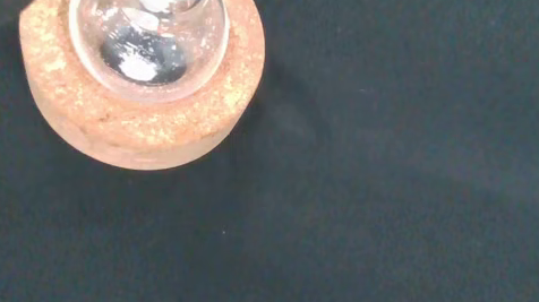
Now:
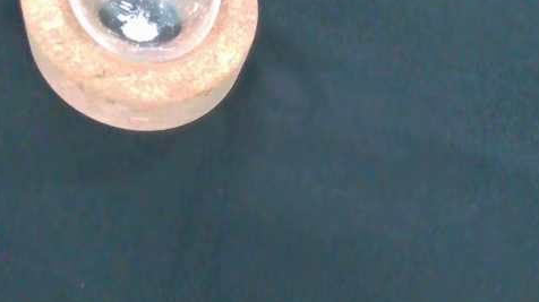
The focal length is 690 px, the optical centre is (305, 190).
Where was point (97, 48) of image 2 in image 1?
[100, 89]
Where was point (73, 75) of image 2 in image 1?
[75, 118]
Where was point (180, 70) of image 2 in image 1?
[186, 112]
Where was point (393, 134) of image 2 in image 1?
[398, 169]
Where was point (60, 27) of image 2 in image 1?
[62, 69]
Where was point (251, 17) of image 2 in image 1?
[258, 56]
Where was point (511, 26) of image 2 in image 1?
[515, 58]
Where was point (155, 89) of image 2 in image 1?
[160, 133]
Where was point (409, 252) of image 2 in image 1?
[415, 292]
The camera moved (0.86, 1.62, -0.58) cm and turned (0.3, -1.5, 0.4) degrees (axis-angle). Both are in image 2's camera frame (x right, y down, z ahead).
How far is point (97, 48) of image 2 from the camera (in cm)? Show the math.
Same point in image 1: (100, 89)
Lens distortion: small
Corrected for the turn = (100, 89) rotated by (-0.3, 1.5, -0.4) degrees = (119, 95)
Disparity in y = 95 - 48 = 47 px
Pixels from centre = 95 - 190 = -95 px
Depth = (focal length · move down - pixels from centre · move ahead) / disparity = (690 · 1.62 - (-95) · (-0.58)) / 47 = (1117.8 - 55.1) / 47 = 1062.7 / 47 = 22.6 cm
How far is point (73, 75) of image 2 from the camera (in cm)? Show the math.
Same point in image 1: (75, 118)
Lens distortion: small
Corrected for the turn = (75, 118) rotated by (-0.3, 1.5, -0.4) degrees = (95, 124)
Disparity in y = 124 - 75 = 49 px
Pixels from centre = 124 - 190 = -66 px
Depth = (focal length · move down - pixels from centre · move ahead) / disparity = (690 · 1.62 - (-66) · (-0.58)) / 49 = (1117.8 - 38.28) / 49 = 1079.52 / 49 = 22.0 cm
